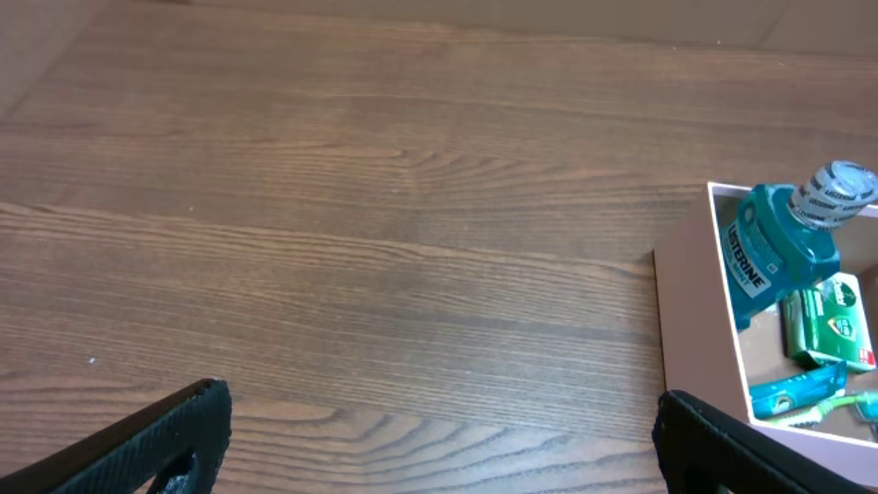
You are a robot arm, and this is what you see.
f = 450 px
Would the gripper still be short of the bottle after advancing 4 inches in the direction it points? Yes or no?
Yes
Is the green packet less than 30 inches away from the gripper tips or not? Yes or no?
Yes
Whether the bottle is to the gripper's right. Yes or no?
Yes
